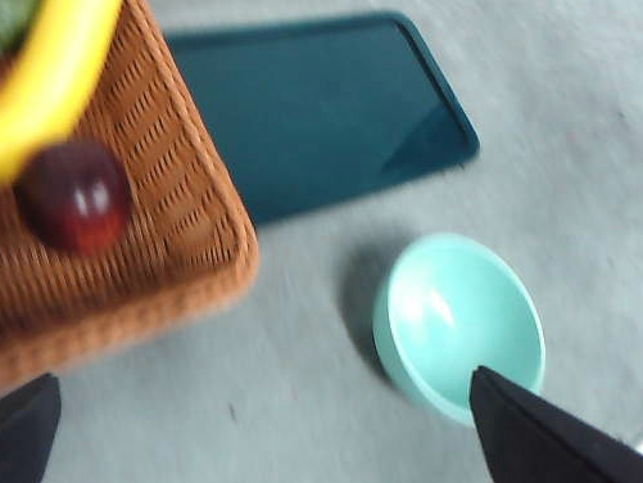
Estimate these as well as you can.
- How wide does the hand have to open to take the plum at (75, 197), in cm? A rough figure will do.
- 6 centimetres.
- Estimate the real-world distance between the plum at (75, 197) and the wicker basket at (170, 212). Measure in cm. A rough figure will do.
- 8 centimetres.
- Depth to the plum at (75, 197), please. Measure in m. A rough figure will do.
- 0.30 metres.
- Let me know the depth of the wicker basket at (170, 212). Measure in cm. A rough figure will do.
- 37 centimetres.
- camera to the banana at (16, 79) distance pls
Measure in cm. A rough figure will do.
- 33 centimetres.
